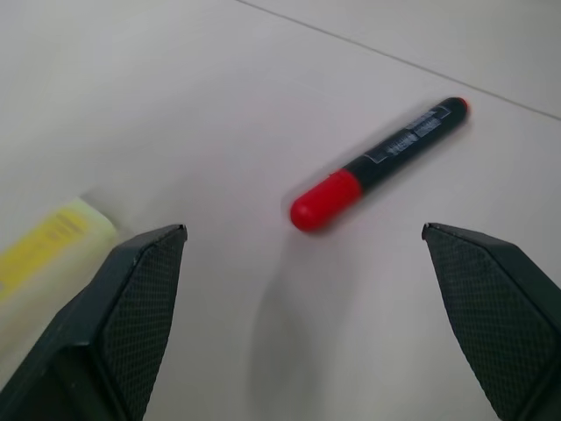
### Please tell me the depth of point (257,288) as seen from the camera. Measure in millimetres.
138 millimetres.

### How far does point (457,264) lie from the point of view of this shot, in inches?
3.3 inches.

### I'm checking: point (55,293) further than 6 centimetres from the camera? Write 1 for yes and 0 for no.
1

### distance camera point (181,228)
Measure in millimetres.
97 millimetres.

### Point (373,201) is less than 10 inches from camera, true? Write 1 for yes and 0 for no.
1

